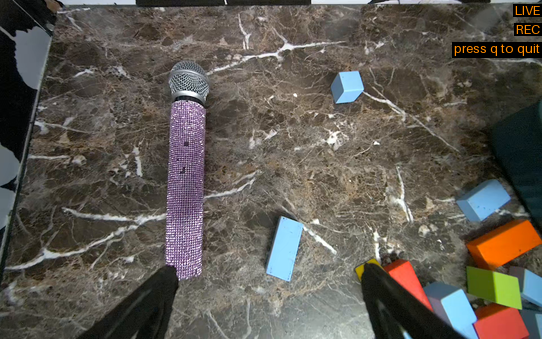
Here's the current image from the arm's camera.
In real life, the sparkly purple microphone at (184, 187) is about 228 mm long.
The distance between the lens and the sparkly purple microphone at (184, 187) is 200 mm.
